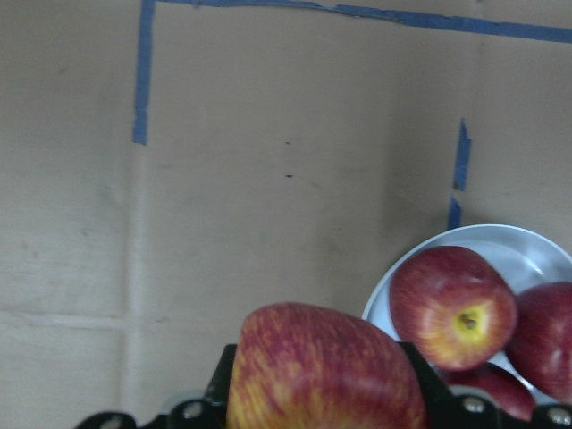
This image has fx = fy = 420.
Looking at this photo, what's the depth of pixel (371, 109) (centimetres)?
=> Looks like 29.7 centimetres.
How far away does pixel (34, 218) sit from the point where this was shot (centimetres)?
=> That's 29.4 centimetres.
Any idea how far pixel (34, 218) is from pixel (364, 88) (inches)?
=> They're about 9.9 inches apart.
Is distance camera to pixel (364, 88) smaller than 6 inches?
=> No.
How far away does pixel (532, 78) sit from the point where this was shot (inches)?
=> 11.9 inches or so.
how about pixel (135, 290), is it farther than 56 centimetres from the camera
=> No.
